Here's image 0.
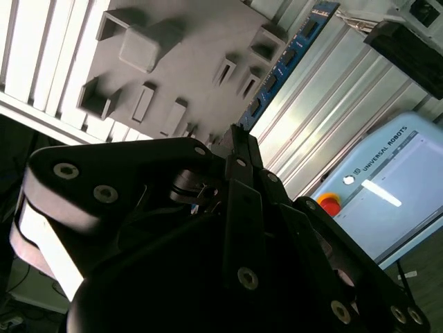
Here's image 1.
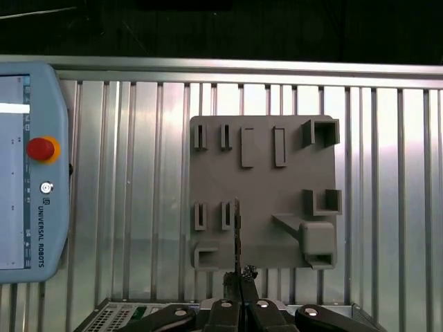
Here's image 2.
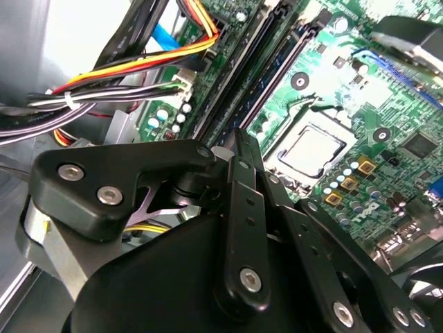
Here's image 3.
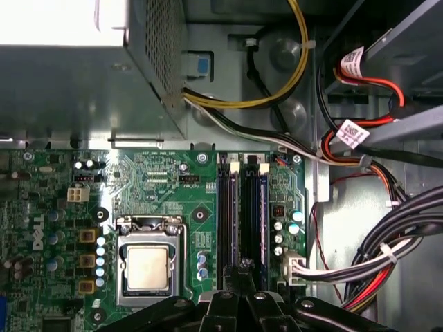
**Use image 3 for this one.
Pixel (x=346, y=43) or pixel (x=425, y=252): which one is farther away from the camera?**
Pixel (x=425, y=252)

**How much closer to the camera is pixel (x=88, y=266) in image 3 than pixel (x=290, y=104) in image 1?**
8.1 inches

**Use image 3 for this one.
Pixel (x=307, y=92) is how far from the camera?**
About 9.0 inches

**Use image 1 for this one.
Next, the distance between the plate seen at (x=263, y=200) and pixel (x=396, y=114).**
About 9.4 inches

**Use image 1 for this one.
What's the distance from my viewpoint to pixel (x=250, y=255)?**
About 15.2 inches

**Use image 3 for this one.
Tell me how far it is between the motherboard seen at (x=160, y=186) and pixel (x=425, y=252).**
About 9.0 inches

